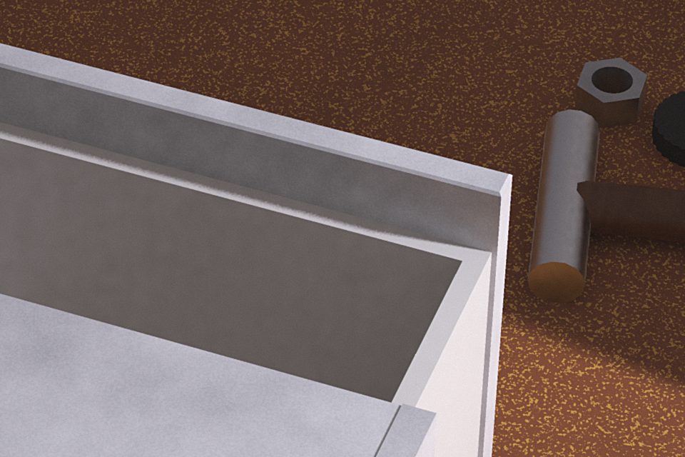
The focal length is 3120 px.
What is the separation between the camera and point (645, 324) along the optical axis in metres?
1.462

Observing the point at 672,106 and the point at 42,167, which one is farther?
the point at 672,106

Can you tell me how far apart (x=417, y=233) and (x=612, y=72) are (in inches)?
20.10

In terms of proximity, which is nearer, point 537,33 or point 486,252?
point 486,252

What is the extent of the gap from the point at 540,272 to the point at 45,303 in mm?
357

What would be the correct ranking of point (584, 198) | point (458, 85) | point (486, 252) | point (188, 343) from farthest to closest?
1. point (458, 85)
2. point (584, 198)
3. point (188, 343)
4. point (486, 252)

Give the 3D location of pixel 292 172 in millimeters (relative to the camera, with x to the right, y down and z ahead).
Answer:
(-17, -20, 1088)

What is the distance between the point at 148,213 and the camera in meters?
1.116

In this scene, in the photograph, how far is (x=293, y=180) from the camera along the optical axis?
1.090m

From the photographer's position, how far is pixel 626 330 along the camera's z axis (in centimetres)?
145.9

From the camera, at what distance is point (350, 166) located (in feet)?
3.531

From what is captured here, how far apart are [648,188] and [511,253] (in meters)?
0.073

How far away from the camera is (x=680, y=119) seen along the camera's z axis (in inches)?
61.16

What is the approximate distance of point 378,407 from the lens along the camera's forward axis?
96.7 cm

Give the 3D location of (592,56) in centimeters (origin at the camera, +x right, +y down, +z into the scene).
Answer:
(12.9, -8.9, 160.7)

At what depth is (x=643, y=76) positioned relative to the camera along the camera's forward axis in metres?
1.569

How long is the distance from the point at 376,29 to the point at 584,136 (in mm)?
151
